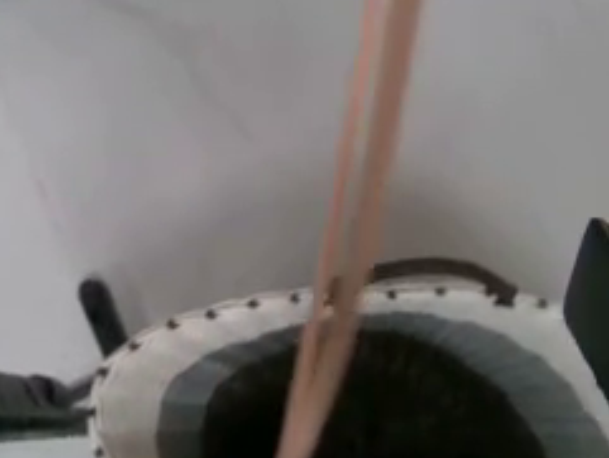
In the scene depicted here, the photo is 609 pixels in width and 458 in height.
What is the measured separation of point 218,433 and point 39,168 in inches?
18.72

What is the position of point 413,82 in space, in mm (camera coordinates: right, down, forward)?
(149, -206, 1196)

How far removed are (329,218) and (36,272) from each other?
1.341 feet

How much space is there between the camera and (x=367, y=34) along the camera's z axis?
3.921 ft

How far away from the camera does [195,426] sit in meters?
0.870

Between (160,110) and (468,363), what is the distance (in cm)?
54.8

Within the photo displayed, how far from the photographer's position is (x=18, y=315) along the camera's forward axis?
3.534ft

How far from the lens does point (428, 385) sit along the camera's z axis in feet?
3.200

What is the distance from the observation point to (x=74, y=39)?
116.6cm

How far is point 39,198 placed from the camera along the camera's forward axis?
1.114m

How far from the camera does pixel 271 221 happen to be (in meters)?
1.135

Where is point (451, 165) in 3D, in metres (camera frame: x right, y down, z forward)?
(0.199, -0.086, 1.176)

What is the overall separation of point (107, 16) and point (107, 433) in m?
0.714

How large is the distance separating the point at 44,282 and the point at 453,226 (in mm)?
567

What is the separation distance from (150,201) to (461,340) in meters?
0.486

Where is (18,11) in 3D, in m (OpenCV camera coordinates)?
(-0.418, -0.317, 1.169)

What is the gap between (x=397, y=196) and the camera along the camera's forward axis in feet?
3.819

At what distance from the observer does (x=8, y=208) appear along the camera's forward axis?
1.108 meters
